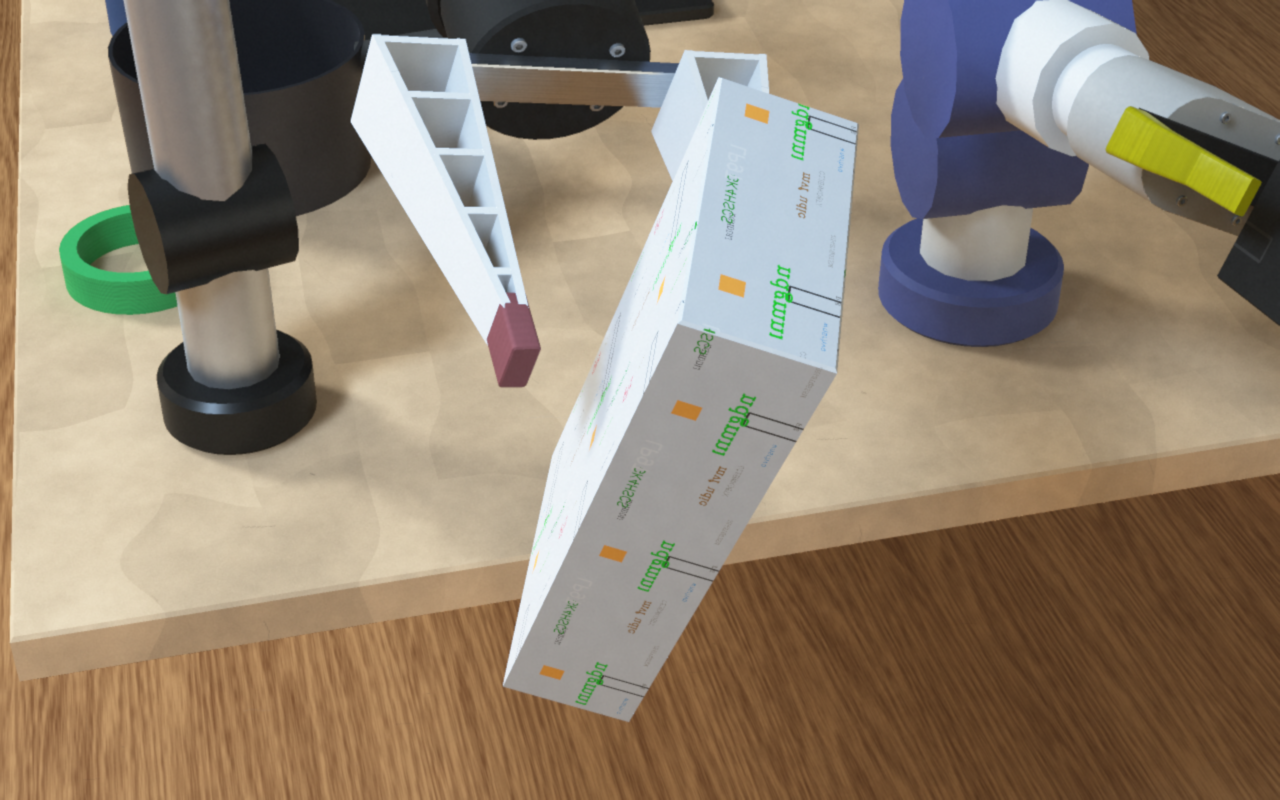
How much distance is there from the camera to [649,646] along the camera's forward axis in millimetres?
545

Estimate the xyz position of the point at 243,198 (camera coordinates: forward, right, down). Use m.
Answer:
(0.980, -0.206, -0.105)

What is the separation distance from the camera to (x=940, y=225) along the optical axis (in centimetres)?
113.0

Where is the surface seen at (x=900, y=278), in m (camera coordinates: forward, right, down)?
(1.143, 0.158, -0.074)

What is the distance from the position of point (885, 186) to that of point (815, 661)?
0.65 meters

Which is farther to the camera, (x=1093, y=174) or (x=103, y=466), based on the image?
(x=1093, y=174)

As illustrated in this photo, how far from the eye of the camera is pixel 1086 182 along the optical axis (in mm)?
1309

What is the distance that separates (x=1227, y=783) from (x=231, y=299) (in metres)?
1.08

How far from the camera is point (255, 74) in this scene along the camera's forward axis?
1.37 meters

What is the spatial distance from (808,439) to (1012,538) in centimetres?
95.2

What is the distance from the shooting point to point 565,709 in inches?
69.09

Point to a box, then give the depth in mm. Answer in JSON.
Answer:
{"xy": [689, 398], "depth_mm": 463}

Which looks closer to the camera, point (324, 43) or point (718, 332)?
point (718, 332)

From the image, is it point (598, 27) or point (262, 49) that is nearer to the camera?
point (598, 27)

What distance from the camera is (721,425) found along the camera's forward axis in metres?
0.47

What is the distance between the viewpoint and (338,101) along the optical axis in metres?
1.24

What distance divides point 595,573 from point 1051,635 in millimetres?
1395

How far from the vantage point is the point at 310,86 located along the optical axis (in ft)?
4.00
